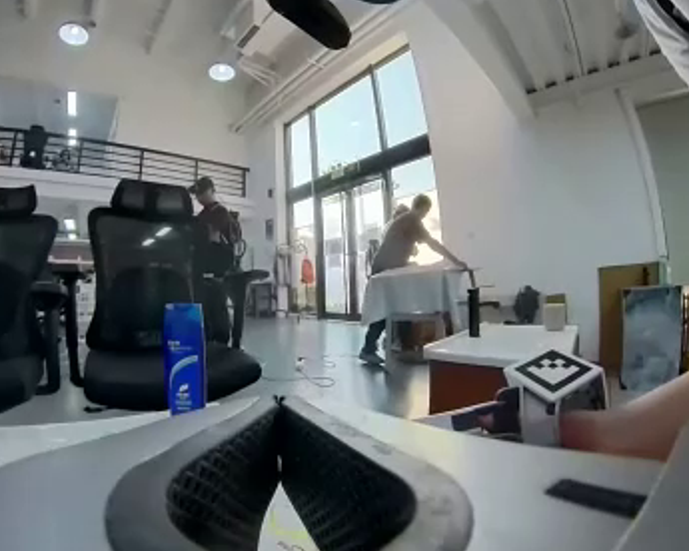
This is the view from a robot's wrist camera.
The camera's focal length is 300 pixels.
Question: is the surface at [290, 160] more distant from the lens than the surface at [406, 160]
Answer: yes

Question: is the surface at [240, 60] more distant from the lens than the surface at [486, 116]
Answer: yes

Question: is the surface at [32, 310] more distant from the lens than the surface at [134, 22]
Answer: no

Question: Find the real distance, not the image one, between the surface at [486, 116] and the surface at [514, 424]. A rough figure will do.
Answer: 4.1 m

Question: Distance of the surface at [406, 160] relative to the surface at [290, 160]? A rough figure will do.
Answer: 2.8 m

Question: is the camera less than 0.1 m away from the surface at [514, 424]
Answer: no

